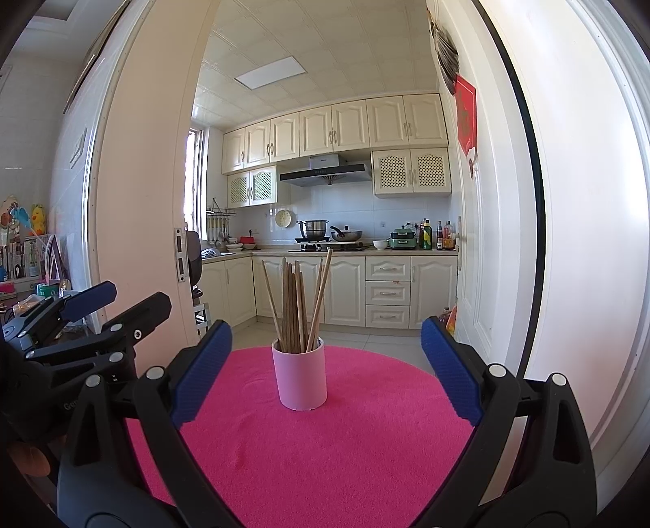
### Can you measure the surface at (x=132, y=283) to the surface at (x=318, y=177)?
From the surface at (x=132, y=283) to the surface at (x=318, y=177) it is 232 centimetres.

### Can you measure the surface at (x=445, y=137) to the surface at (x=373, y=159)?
From the surface at (x=445, y=137) to the surface at (x=373, y=159) it is 76 centimetres.

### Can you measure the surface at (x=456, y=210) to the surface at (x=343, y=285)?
From the surface at (x=456, y=210) to the surface at (x=343, y=285) it is 125 centimetres.

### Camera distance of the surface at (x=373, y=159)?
The z-distance from the camera to the surface at (x=373, y=159) is 238 centimetres.

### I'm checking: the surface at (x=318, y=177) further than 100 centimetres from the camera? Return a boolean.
true

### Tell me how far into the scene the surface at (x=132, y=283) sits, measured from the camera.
The surface at (x=132, y=283) is at a depth of 44 centimetres.

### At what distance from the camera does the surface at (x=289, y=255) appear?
The range from the camera to the surface at (x=289, y=255) is 254 centimetres.

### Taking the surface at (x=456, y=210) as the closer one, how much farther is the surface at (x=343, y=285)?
Behind the surface at (x=456, y=210), at a greater camera distance, sits the surface at (x=343, y=285), by 40 centimetres.

